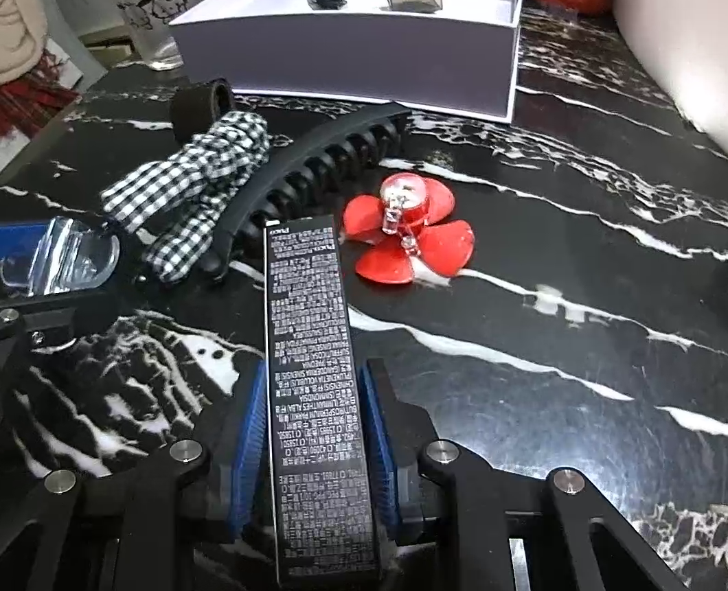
The z-distance from the camera to the surface at x=229, y=563 is 4.3 inches.
The z-distance from the camera to the red flower clip at x=408, y=228 is 6.1 inches.
The z-distance from the camera to the surface at x=639, y=193 is 7.0 inches.
The z-distance from the camera to the black marbled tabletop at x=597, y=338 is 5.6 inches.
